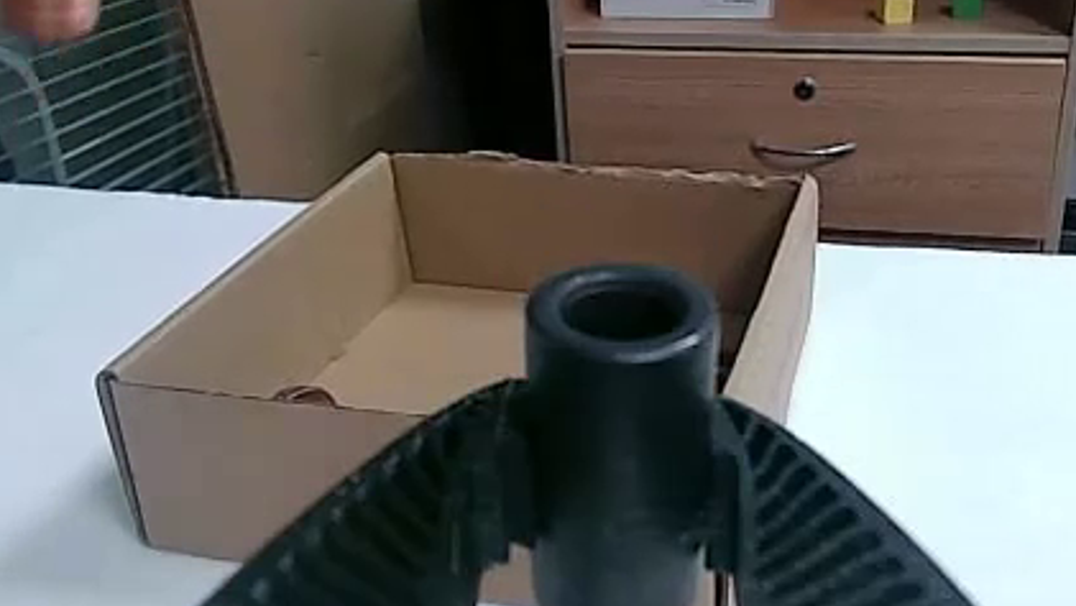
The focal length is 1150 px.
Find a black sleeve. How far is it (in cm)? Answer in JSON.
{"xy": [624, 451], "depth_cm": 11.3}
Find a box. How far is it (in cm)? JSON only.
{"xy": [420, 308], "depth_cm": 41.2}
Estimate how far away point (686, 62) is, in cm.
123.6
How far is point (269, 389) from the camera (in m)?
0.343
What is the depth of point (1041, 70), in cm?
117.7
